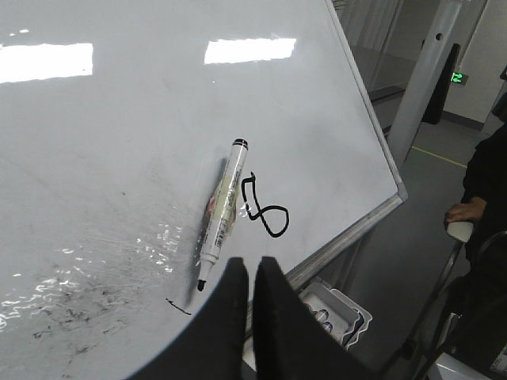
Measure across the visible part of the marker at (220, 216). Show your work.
True size ≈ 14.0 cm
Endpoints: (203, 289), (240, 138)
Size in the image = √((240 - 203)² + (289 - 138)²) = 155 px
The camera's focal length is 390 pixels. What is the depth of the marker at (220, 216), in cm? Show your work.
Distance = focal length × true size / size in the image = 390 × 14.0 / 155 = 35.2 cm
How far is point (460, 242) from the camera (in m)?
1.043
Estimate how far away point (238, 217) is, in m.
0.365
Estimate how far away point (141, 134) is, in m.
0.310
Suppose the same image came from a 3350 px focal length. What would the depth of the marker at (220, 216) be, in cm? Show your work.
Distance = focal length × true size / size in the image = 3350 × 14.0 / 155 = 302.6 cm
